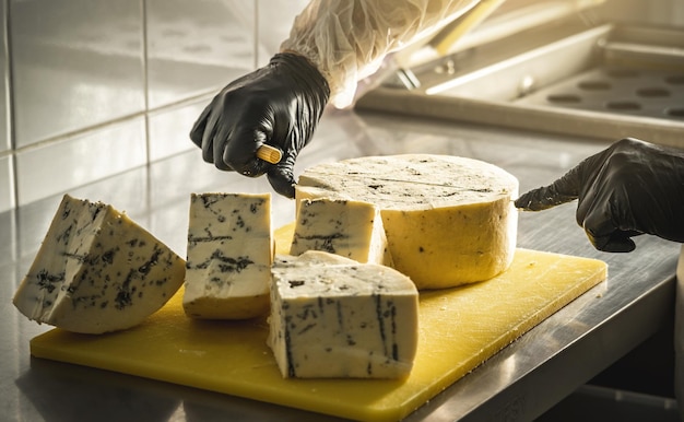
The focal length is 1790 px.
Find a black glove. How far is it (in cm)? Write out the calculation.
Position in the image: (263, 119)
Edge pixels: (214, 164), (318, 71)
Span in pixels = √((318 - 214)² + (164 - 71)²) = 140 px
Real span ≈ 12.0 cm
Distance = focal length · real span / span in pixels = 1790 · 12.0 / 140 = 153.4 cm
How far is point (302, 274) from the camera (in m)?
1.288
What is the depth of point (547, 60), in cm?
227.7
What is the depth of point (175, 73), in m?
1.872
